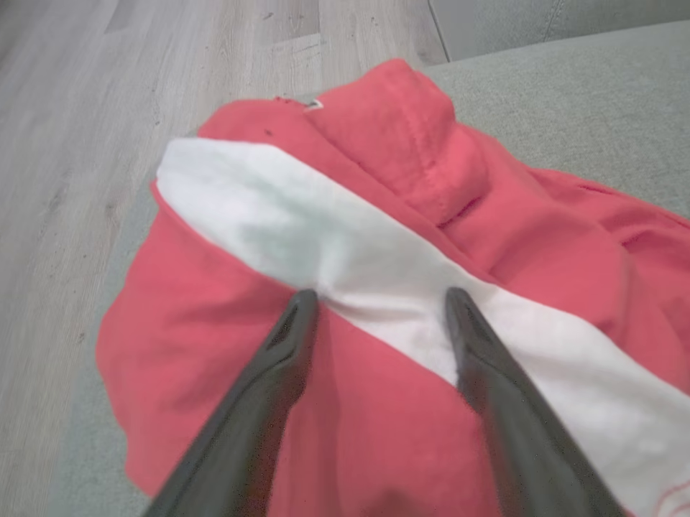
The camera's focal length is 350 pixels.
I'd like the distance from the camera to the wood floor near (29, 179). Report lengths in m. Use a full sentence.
The z-distance from the camera to the wood floor near (29, 179) is 1.001m.
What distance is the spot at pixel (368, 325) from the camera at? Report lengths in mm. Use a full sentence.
The spot at pixel (368, 325) has a depth from the camera of 104mm.
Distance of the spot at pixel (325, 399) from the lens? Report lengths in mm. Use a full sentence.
The spot at pixel (325, 399) appears at a camera distance of 98mm.
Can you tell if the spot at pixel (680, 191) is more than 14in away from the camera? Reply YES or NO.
NO.
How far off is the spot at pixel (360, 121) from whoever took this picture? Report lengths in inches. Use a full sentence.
Looking through the camera, the spot at pixel (360, 121) is about 4.5in away.
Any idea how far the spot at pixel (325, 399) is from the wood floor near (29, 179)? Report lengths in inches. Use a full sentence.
In the real scene, the spot at pixel (325, 399) and the wood floor near (29, 179) are separated by 49.4in, point to point.
